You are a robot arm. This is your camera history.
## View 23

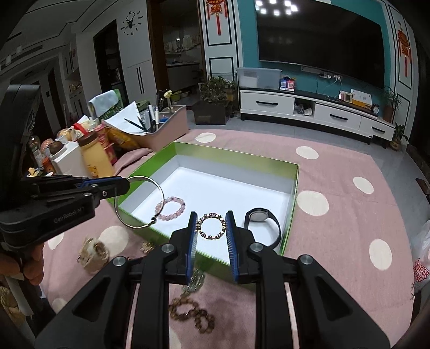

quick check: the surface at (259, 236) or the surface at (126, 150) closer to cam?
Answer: Of the surface at (259, 236) and the surface at (126, 150), the lower depth value goes to the surface at (259, 236).
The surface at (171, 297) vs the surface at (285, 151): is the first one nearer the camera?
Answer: yes
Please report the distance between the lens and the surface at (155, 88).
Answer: The surface at (155, 88) has a depth from the camera of 234.7 cm.
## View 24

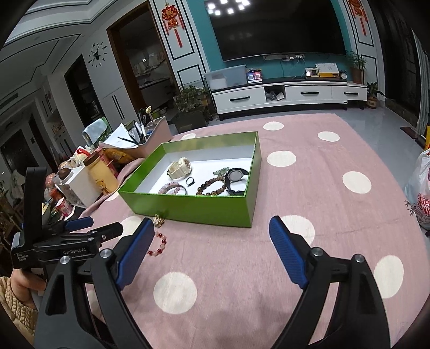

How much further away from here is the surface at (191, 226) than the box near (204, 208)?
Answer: The distance from the camera to the surface at (191, 226) exceeds that to the box near (204, 208) by 3.9 cm.
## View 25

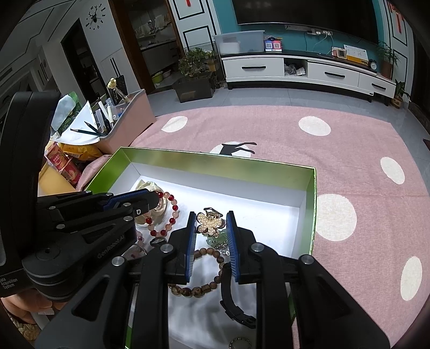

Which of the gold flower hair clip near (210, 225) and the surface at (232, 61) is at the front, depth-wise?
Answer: The nearer to the camera, of the gold flower hair clip near (210, 225) and the surface at (232, 61), is the gold flower hair clip near (210, 225).
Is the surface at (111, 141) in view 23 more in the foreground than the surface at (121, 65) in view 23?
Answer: yes
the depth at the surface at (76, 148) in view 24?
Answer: Measured from the camera, the surface at (76, 148) in view 24 is 276.2 cm away.
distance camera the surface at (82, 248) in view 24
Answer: The camera's distance to the surface at (82, 248) in view 24 comes out to 11.3 cm.
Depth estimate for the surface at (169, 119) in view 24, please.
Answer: The camera sees the surface at (169, 119) in view 24 at a depth of 293.9 cm.
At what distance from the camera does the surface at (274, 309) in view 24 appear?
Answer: In camera coordinates, the surface at (274, 309) in view 24 has a depth of 14.2 cm.
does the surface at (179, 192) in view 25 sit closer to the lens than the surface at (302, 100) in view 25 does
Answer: yes
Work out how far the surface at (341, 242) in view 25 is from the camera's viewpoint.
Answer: The estimated depth of the surface at (341, 242) in view 25 from the camera is 13.8 cm.
